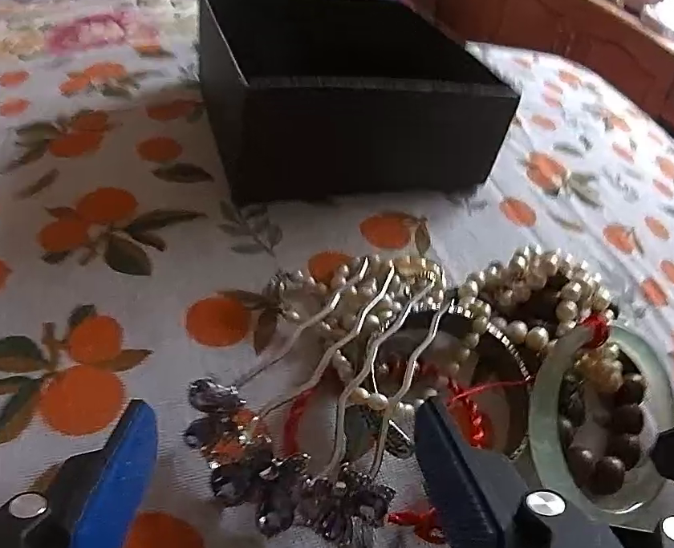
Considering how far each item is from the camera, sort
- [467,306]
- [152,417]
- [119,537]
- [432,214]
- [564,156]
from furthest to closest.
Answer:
1. [564,156]
2. [432,214]
3. [467,306]
4. [152,417]
5. [119,537]

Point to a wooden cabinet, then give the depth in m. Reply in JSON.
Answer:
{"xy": [610, 42], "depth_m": 1.188}

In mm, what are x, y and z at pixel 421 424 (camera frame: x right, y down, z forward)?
(21, 36, 113)

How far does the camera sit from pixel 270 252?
189 mm

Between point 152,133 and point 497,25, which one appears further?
point 497,25

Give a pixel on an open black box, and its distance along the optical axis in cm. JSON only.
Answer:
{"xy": [353, 106], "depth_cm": 18.0}

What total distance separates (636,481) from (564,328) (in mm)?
66

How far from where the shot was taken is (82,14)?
39.26 inches

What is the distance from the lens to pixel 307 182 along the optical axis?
20.3 centimetres

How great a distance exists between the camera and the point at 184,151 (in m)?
0.223

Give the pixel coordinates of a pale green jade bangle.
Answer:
(602, 427)

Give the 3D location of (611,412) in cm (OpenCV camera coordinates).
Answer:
(10.8, 5.3, 16.6)

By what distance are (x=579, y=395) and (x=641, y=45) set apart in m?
1.402

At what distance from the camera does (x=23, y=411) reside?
0.124 metres

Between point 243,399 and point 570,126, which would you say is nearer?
point 243,399

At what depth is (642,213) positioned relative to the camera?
0.896 feet

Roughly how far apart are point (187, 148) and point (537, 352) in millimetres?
179

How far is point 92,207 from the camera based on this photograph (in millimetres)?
187

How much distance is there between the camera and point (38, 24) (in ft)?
3.067

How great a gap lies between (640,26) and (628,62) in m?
0.122
